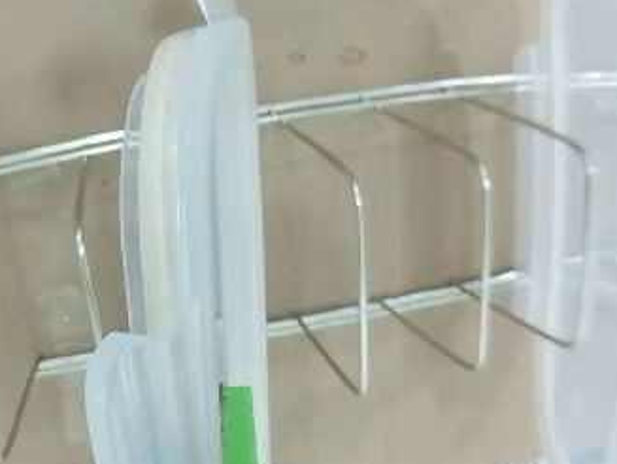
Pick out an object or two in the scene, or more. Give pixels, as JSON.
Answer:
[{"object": "wire rack", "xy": [361, 268]}, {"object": "clear lid", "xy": [197, 191]}]

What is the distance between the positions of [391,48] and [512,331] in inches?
5.87

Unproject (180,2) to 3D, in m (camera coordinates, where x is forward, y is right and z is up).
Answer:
(0.247, -0.046, 0.087)

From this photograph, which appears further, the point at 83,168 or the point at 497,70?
the point at 497,70

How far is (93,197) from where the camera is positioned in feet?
0.851

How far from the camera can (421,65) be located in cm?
27.9

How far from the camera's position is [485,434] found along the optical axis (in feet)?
1.132

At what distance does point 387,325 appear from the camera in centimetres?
30.9

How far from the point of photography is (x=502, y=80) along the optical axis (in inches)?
11.39

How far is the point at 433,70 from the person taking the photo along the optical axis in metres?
0.281

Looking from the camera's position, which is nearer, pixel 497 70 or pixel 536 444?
pixel 497 70

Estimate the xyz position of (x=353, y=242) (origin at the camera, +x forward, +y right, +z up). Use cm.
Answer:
(29.3, 2.0, -0.4)

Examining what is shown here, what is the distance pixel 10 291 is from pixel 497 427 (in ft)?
0.823

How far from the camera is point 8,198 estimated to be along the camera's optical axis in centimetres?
25.1

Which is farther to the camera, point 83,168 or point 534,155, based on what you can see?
point 534,155

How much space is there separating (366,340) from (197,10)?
0.522 ft

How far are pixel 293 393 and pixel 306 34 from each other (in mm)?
157

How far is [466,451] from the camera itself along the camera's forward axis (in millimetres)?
345
